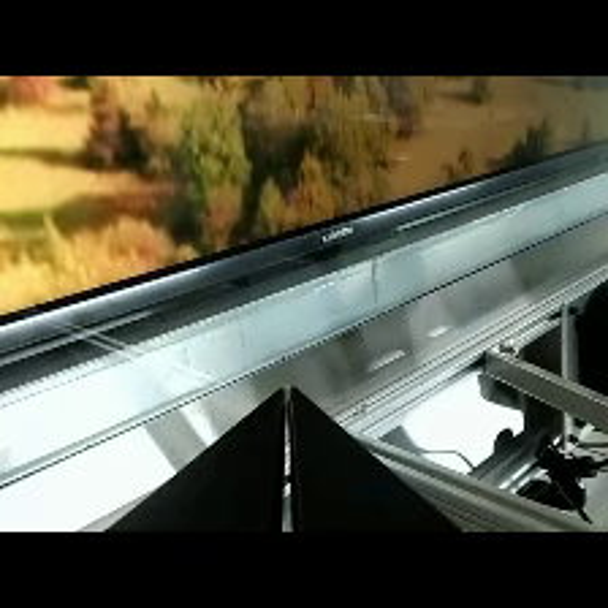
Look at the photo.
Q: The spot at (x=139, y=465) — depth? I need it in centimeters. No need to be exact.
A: I'd say 34 centimeters.
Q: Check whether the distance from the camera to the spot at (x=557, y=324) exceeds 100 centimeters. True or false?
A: False.
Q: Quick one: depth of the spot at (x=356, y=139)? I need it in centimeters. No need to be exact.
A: Somewhere near 42 centimeters.
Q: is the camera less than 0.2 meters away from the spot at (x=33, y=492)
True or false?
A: False.
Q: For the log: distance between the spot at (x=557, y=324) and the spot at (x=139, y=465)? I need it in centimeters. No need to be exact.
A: Looks like 40 centimeters.
